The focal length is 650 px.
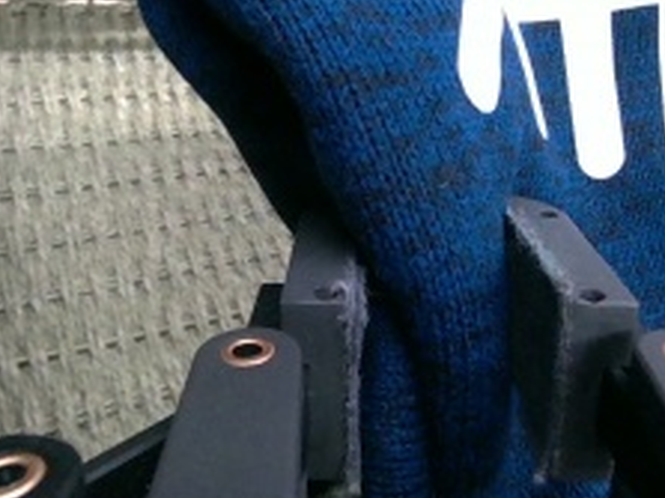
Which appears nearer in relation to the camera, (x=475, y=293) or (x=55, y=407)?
(x=475, y=293)

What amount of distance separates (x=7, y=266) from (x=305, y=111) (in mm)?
227

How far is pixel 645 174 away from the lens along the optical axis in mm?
125

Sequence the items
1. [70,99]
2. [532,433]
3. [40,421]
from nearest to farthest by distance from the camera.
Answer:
1. [532,433]
2. [40,421]
3. [70,99]

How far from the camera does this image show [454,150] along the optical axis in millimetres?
87

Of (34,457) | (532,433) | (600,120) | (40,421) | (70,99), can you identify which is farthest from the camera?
(70,99)

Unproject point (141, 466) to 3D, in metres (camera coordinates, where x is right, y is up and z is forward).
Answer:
(-0.020, -0.023, 0.072)

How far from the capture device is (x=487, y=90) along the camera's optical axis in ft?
0.304

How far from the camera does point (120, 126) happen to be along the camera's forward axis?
12.62 inches

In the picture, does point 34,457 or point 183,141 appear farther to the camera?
point 183,141

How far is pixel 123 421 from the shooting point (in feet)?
0.839

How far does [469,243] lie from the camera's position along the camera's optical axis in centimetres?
8.8

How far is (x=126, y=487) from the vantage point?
71mm

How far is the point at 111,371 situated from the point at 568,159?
206 mm

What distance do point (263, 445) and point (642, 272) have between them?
91 millimetres

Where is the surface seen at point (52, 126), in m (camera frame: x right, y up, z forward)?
(-0.131, 0.058, 0.309)

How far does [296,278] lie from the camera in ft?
0.275

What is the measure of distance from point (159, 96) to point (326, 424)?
0.289 metres

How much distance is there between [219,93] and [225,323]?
189mm

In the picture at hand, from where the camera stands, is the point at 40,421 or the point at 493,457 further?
the point at 40,421

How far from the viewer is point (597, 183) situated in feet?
0.398

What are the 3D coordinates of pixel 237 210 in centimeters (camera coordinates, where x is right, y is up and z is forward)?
(-4.6, 1.9, 31.7)

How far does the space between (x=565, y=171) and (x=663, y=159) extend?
1.02 inches
